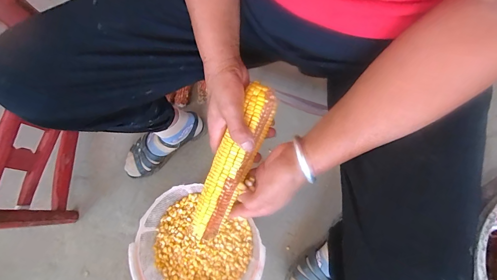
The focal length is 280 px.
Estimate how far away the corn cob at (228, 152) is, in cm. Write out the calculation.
Endpoints: (268, 87), (196, 239)
Real size ≈ 22.4 cm
Size in pixels = √((268 − 196)² + (239 − 87)²) = 168 px
Distance = focal length × real size ÷ size in pixels = 280 × 22.4 ÷ 168 = 37.3 cm
